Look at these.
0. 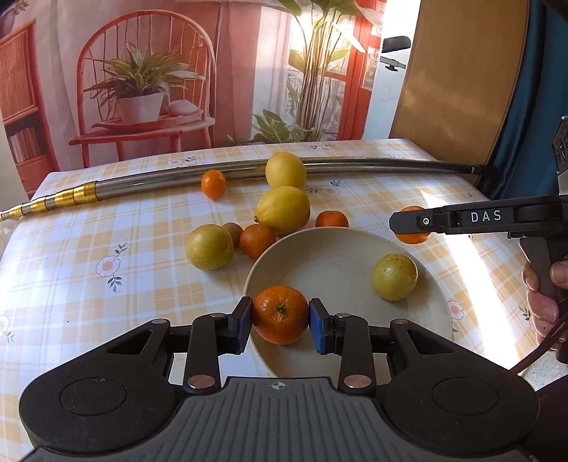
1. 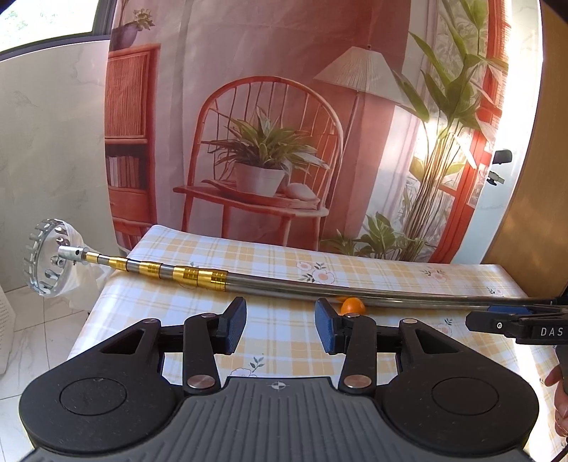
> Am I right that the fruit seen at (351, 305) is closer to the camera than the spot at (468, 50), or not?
Yes.
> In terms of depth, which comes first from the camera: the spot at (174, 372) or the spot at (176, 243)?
The spot at (174, 372).
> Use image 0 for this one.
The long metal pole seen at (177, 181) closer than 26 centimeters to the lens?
No.
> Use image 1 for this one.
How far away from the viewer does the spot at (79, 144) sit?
Approx. 76.2 centimeters.
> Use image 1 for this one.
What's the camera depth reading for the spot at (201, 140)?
Approx. 67.8 centimeters.
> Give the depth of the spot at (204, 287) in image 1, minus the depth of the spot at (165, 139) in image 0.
-33.2 centimeters.
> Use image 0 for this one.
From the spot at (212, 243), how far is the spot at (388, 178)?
Approx. 35.6 centimeters.
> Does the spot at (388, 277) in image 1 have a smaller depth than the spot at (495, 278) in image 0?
No.
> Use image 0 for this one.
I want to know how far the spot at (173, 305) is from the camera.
Approx. 22.9 centimeters.
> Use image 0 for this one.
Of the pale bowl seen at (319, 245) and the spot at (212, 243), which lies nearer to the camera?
The spot at (212, 243).
